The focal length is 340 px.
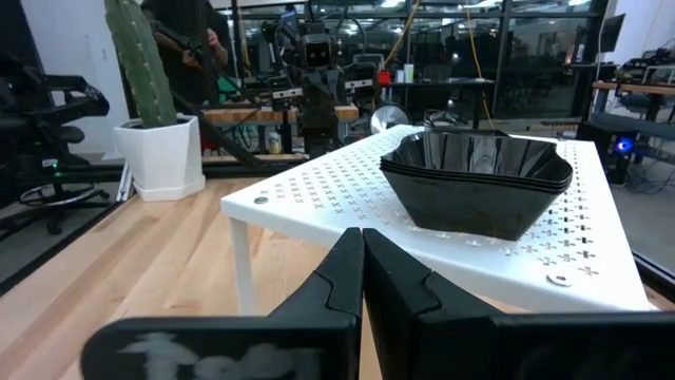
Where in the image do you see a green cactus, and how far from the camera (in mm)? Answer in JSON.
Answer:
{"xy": [146, 74], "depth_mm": 589}

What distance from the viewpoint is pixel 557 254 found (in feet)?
0.536

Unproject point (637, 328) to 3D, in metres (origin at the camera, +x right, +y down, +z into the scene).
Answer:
(0.031, 0.014, 0.035)

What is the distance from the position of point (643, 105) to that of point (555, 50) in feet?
4.199

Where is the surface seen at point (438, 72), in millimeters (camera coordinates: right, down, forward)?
(1153, -1333, 3859)

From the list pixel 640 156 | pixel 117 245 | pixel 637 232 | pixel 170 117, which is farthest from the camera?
pixel 640 156

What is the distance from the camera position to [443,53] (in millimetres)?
4054

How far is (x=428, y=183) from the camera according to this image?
0.166 meters

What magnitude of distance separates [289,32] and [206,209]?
345 mm

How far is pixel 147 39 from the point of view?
1.944 ft

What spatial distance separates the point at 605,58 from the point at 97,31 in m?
4.887

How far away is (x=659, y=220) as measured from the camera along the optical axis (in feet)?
8.039

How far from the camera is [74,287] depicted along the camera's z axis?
0.388m

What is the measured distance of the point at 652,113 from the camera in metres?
3.050

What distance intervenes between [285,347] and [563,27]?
508.1cm

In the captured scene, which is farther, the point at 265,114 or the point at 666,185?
the point at 666,185

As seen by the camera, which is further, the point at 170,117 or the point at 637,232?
the point at 637,232

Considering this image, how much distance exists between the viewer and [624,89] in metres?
3.044
